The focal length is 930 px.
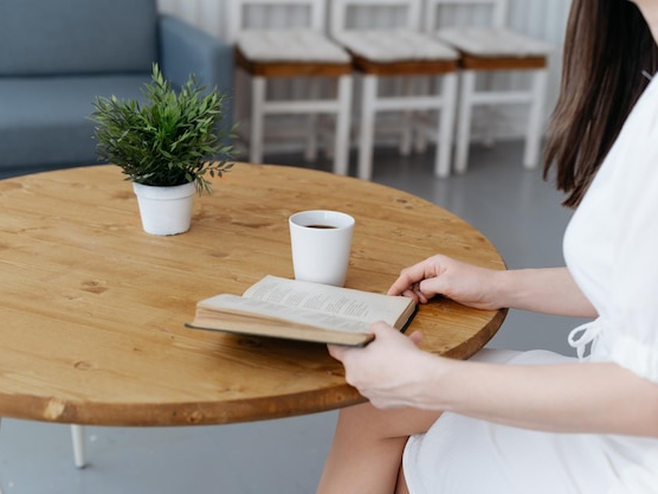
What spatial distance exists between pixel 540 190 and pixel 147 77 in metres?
1.62

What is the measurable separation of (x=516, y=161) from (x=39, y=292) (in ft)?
10.7

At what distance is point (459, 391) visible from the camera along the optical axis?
93 cm

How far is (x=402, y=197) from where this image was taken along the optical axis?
1.64m

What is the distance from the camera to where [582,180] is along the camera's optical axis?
1.33 meters

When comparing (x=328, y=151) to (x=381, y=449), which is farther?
(x=328, y=151)

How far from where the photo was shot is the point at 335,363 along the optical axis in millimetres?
1027

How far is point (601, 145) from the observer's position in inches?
51.1

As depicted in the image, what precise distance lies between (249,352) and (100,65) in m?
2.55

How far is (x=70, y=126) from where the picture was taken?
110 inches

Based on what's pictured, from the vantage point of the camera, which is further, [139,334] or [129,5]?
[129,5]

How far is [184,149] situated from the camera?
1.34 m

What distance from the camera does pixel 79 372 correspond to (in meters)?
0.97

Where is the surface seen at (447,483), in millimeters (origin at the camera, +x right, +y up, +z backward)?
(142, -283, -1109)

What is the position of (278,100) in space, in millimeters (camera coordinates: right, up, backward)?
(-219, 640, -4041)

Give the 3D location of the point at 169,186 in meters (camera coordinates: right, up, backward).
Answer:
(-0.23, 0.09, -1.37)

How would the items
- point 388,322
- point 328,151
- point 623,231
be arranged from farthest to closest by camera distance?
point 328,151 > point 388,322 > point 623,231

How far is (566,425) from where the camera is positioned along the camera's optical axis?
0.90 metres

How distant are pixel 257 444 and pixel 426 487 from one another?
0.86 m

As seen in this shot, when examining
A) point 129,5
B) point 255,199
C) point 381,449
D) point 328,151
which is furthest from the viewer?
point 328,151

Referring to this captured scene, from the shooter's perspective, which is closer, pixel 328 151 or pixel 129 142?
pixel 129 142

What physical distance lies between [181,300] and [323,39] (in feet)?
8.78

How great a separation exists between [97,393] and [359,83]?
3379 millimetres
